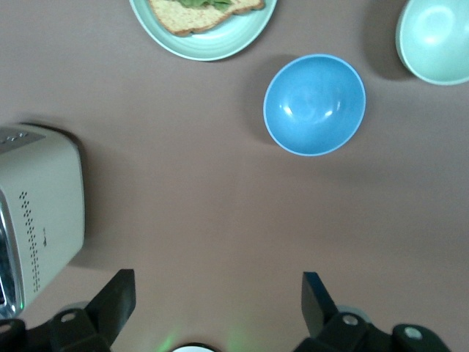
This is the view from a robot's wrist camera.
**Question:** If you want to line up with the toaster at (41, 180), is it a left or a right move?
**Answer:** left

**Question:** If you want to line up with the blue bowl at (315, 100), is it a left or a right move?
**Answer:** right

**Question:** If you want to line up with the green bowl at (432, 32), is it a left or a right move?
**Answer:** right

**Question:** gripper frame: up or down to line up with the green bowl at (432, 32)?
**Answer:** up

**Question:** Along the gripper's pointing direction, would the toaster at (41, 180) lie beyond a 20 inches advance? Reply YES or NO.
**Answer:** NO

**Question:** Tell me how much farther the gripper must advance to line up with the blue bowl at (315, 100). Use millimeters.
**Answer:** around 277 millimeters

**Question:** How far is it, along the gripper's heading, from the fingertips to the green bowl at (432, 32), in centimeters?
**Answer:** around 23.4 centimeters

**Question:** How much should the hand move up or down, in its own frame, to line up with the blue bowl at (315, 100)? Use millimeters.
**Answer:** 156 millimeters up

